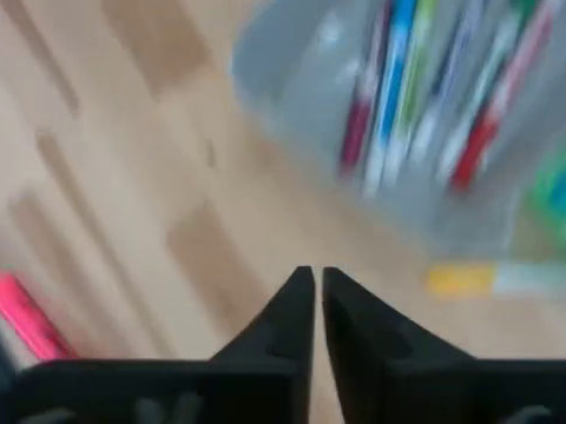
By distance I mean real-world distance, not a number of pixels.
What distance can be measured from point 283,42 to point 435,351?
0.701 ft

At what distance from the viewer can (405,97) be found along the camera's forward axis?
0.223m

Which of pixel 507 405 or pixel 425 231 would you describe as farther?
pixel 425 231

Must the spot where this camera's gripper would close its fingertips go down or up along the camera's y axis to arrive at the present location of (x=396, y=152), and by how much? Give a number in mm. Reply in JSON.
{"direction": "up", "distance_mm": 54}

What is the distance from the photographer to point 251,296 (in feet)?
0.796

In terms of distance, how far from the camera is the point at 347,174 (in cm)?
23.3

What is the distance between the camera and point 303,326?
70mm

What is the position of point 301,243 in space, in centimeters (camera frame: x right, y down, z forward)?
(1.1, 1.9, 23.8)

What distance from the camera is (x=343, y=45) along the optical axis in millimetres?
228

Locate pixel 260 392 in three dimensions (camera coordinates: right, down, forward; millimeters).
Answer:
(-2, 17, 36)

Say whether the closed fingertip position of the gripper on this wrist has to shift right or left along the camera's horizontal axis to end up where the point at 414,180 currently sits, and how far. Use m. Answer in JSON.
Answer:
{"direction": "right", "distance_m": 0.068}

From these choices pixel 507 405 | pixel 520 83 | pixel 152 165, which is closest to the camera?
pixel 507 405

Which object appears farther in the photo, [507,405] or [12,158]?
[12,158]

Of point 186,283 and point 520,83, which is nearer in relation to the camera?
point 520,83

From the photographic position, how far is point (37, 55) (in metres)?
0.251

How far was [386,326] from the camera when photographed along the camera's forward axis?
0.070 m

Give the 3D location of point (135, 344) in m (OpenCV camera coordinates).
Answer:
(-0.098, 0.088, 0.252)

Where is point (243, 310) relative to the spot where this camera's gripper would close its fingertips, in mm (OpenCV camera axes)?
(-35, 44, 134)

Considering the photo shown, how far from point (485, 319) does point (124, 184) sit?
24.0 centimetres

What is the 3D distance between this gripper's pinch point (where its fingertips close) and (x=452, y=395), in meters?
0.069

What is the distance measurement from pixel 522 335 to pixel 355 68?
18.7 centimetres

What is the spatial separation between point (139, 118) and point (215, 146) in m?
0.053

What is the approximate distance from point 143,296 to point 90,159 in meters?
0.097

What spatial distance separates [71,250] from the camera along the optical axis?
0.255 m

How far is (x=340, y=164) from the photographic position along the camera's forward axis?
0.233 m

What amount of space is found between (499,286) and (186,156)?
8.12 inches

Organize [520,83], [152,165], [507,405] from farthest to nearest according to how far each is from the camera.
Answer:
[152,165] → [520,83] → [507,405]
